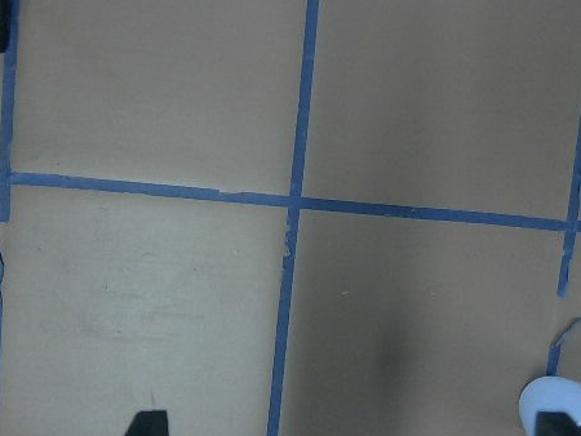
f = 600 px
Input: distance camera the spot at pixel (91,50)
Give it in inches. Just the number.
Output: 19.3
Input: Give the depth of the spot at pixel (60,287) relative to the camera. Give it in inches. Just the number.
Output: 20.1
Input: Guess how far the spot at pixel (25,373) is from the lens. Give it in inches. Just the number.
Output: 20.3
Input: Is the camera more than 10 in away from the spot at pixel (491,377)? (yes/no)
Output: Yes.
